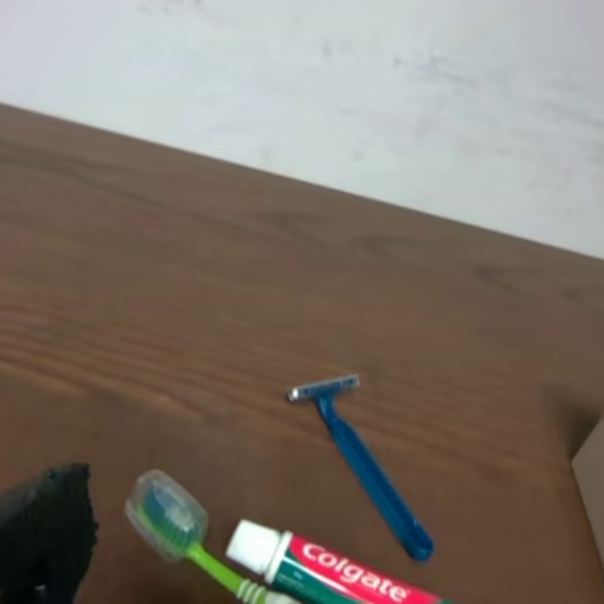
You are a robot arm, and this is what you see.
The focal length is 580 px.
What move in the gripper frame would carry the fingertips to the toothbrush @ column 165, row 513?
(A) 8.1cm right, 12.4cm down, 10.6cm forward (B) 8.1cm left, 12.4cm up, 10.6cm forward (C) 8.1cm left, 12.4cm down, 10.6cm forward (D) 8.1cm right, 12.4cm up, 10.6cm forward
C
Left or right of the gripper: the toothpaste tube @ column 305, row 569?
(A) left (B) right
A
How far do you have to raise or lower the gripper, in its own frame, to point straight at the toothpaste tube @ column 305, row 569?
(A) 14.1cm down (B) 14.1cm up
A
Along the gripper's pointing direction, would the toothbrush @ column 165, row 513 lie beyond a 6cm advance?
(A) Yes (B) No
A
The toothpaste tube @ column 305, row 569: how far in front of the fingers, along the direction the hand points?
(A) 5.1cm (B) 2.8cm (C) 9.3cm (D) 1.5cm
C
